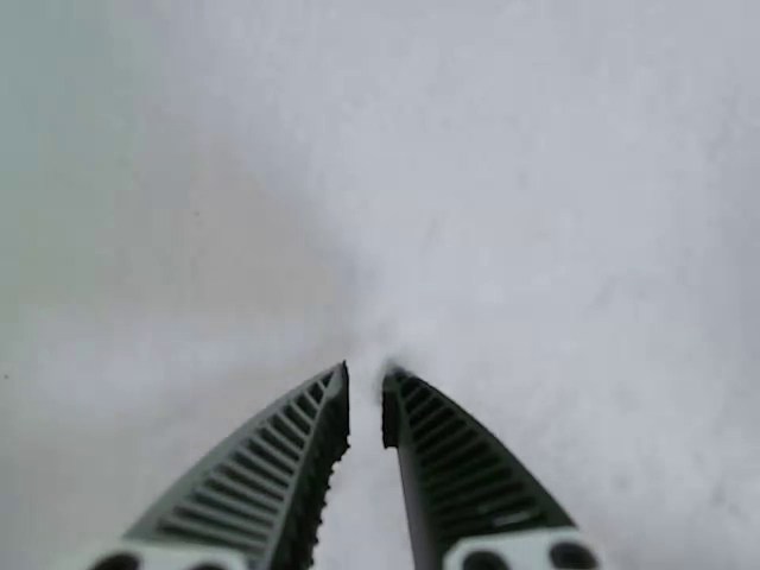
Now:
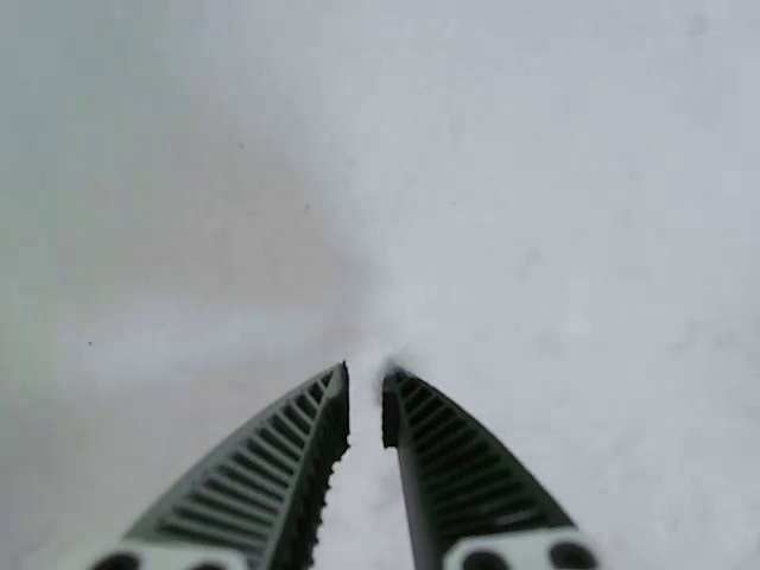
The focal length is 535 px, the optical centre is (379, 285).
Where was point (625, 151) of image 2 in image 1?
[510, 112]
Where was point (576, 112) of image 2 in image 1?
[454, 79]
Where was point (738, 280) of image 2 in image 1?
[649, 226]
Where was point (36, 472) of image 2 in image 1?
out of view
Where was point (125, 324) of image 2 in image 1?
[37, 354]
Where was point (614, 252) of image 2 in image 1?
[515, 215]
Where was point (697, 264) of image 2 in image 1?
[603, 215]
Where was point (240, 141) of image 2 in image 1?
[121, 158]
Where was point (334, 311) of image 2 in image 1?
[242, 314]
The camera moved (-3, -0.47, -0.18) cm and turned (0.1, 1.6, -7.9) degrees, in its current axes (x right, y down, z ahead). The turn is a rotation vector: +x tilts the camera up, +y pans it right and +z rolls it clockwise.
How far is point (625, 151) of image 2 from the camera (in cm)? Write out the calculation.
In image 1: (510, 112)
Lens distortion: small
Corrected for the turn = (510, 112) rotated by (-0.1, -1.6, 7.9) degrees = (516, 133)
Parallax in x = 516 - 625 = -109 px
Pixels from centre = 516 - 379 = 137 px
Depth = (focal length * move right - pixels from centre * move ahead) / parallax = (535 * (-3) - 137 * (-0.18)) / (-109) = (-1605 - (-24.66)) / (-109) = -1580.34 / (-109) = 14.5 cm
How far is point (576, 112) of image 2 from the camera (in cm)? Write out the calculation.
In image 1: (454, 79)
Lens distortion: small
Corrected for the turn = (454, 79) rotated by (-0.1, -1.6, 7.9) degrees = (466, 92)
Parallax in x = 466 - 576 = -110 px
Pixels from centre = 466 - 379 = 87 px
Depth = (focal length * move right - pixels from centre * move ahead) / parallax = (535 * (-3) - 87 * (-0.18)) / (-110) = (-1605 - (-15.66)) / (-110) = -1589.34 / (-110) = 14.4 cm
